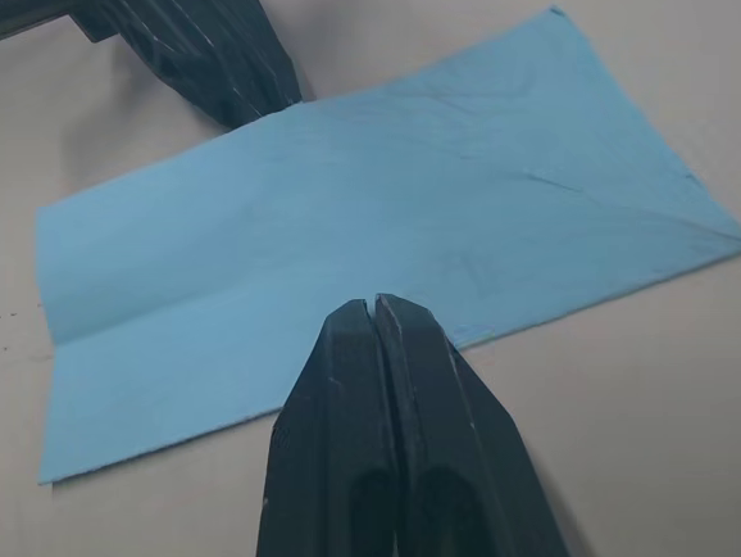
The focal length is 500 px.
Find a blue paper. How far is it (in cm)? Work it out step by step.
Location: (494, 189)
Opposite edges: (55, 344), (651, 129)
Span in pixels = √((651 − 55)² + (344 − 129)²) = 634 px
Real span ≈ 14.7 cm
Distance from the camera = focal length × real span ÷ span in pixels = 500 × 14.7 ÷ 634 = 11.6 cm
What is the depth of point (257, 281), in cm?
11.5
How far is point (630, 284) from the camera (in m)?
0.094
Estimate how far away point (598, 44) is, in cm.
12.4
